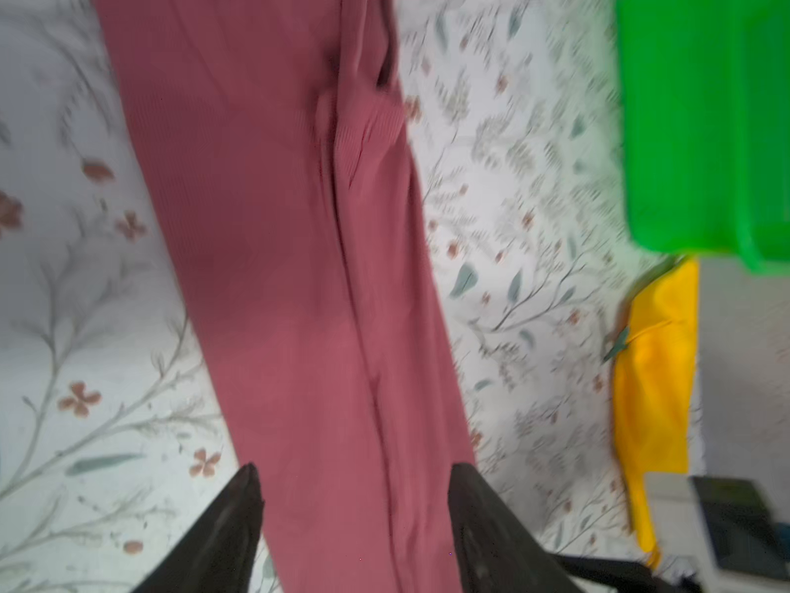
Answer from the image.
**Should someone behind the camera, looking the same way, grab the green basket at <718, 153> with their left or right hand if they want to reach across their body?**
left

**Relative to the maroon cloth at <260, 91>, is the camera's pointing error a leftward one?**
no

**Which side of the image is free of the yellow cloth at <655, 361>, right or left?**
left

